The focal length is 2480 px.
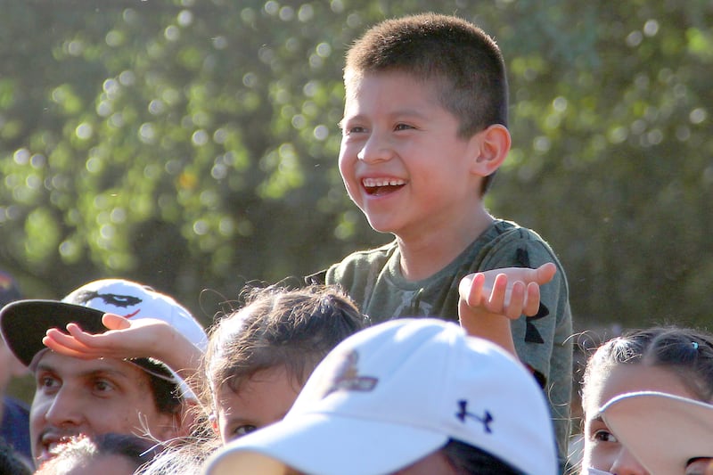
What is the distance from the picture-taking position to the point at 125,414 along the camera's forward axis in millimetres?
6656

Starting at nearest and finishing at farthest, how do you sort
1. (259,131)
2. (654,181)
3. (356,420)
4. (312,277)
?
(356,420)
(312,277)
(654,181)
(259,131)

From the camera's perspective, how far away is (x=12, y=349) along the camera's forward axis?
23.6ft

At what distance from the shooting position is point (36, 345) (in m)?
7.11

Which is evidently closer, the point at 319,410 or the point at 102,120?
the point at 319,410

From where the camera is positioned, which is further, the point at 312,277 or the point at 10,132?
the point at 10,132

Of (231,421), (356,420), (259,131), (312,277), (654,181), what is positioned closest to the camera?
(356,420)

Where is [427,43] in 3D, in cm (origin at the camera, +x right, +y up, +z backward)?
(20, 54, -686)

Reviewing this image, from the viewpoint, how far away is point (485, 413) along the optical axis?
10.4 feet

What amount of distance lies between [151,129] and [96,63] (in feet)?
2.56

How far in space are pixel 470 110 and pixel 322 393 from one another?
3.58m

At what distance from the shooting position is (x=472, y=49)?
706 cm

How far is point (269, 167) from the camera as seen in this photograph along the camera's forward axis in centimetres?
2045

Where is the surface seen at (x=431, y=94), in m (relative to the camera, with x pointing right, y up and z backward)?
(0.20, 0.38, -6.62)

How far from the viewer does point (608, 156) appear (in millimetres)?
18047

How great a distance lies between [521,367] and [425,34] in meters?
3.61

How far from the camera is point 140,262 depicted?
864 inches

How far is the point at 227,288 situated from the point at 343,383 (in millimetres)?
17596

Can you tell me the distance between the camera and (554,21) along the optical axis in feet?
57.5

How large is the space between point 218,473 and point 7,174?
19734mm

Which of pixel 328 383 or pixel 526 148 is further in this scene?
pixel 526 148

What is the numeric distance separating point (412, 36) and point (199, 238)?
47.2 feet

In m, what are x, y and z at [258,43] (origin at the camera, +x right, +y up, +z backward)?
(-0.80, 1.59, -20.25)
